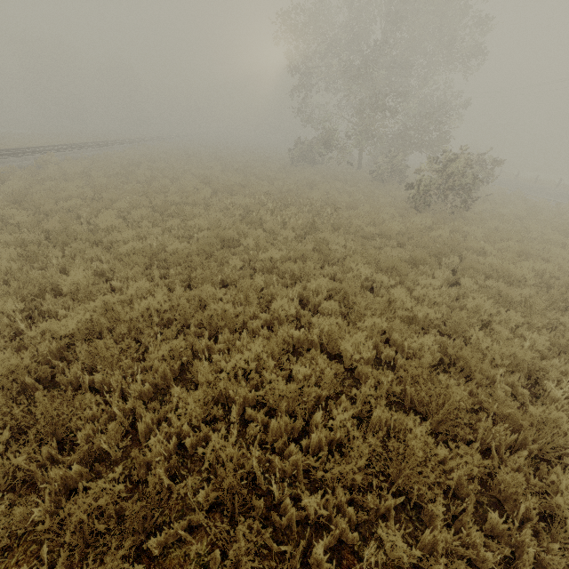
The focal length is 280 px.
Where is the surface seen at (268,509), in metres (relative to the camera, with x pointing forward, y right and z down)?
(3.01, -0.16, 2.39)

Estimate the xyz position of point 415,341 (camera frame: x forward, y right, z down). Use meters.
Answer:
(5.29, 2.44, 1.07)

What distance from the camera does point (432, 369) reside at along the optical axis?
180 inches

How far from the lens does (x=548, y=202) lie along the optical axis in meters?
19.8

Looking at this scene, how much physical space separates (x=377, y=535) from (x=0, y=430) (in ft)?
13.2

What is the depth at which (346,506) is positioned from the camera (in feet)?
9.15

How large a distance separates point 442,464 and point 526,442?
1.27 metres

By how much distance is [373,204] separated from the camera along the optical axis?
14.7 metres

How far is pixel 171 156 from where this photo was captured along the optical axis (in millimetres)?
25078

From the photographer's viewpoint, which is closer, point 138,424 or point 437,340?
point 138,424

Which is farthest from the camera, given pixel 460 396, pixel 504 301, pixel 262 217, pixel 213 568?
pixel 262 217

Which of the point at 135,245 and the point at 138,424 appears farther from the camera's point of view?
the point at 135,245

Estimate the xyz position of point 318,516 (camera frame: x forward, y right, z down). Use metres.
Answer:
(2.97, 0.36, 2.42)

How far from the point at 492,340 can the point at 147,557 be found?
6.16 m

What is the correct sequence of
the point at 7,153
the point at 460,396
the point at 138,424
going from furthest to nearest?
the point at 7,153 > the point at 460,396 > the point at 138,424

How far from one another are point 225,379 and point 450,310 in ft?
16.4

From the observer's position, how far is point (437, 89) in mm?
25203

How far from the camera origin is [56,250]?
275 inches

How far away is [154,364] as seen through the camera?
4.23 metres

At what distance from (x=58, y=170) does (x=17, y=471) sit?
19.3m

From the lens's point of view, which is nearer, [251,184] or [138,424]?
[138,424]
